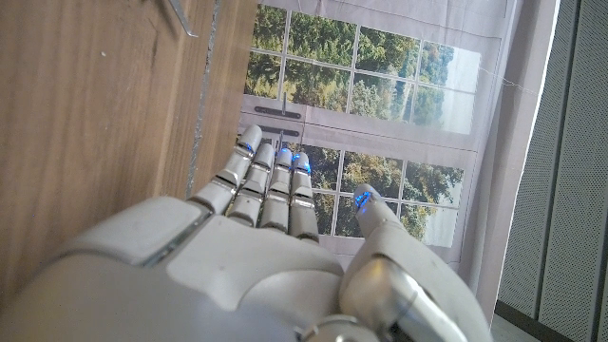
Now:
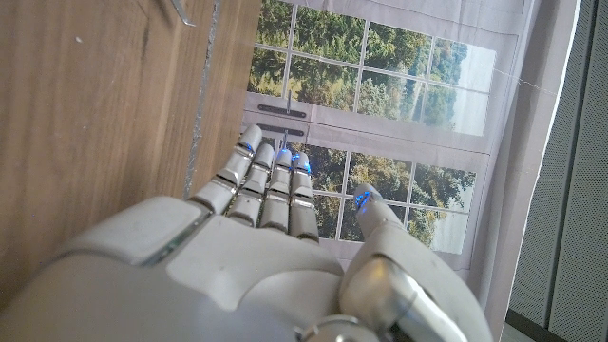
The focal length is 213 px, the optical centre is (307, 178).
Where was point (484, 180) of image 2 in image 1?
[471, 177]
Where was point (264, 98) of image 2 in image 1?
[260, 100]
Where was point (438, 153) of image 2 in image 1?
[427, 151]
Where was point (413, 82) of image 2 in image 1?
[403, 83]
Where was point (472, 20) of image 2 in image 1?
[458, 24]
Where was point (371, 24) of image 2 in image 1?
[362, 28]
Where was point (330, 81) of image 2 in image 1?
[323, 83]
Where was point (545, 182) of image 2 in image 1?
[531, 178]
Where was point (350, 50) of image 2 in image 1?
[342, 54]
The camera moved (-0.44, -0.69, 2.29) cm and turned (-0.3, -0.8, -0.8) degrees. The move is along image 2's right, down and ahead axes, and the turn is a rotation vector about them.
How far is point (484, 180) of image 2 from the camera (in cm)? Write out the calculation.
Same point in image 1: (471, 177)
Lens distortion: small
Corrected for the turn = (471, 177) rotated by (0.3, 0.8, 0.8) degrees = (476, 178)
Disparity in x = 476 - 484 = -8 px, too small to triangulate
Estimated depth ≈ 63.6 cm
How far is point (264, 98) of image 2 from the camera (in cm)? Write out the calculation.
Same point in image 1: (260, 100)
Lens distortion: small
Corrected for the turn = (260, 100) rotated by (0.3, 0.8, 0.8) degrees = (264, 98)
Disparity in x = 264 - 264 = 0 px, too small to triangulate
Estimated depth ≈ 55.0 cm
